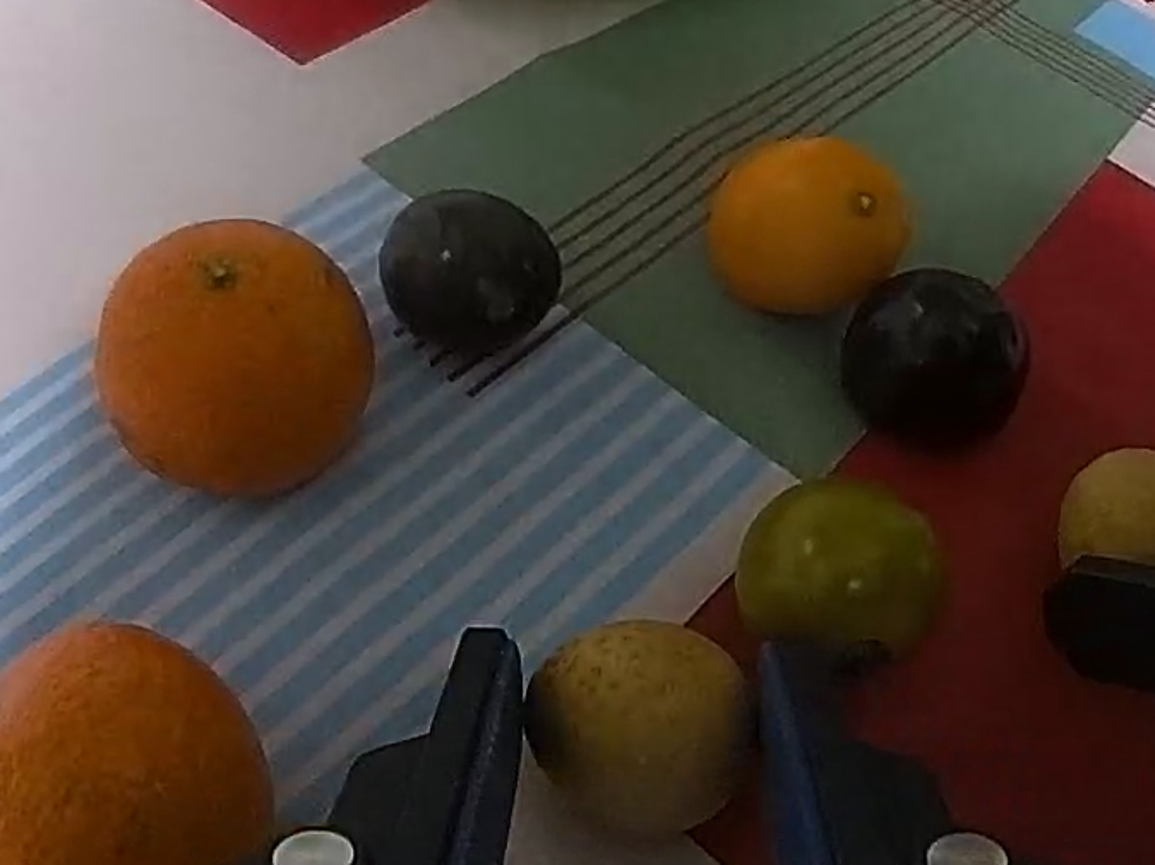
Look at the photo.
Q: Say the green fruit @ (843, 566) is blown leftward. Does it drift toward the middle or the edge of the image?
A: the middle
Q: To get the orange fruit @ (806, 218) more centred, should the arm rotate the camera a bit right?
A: yes
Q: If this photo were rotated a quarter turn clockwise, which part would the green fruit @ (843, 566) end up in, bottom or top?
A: bottom
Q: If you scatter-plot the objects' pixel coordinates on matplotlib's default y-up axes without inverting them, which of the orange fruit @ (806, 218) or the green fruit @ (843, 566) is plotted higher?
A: the green fruit
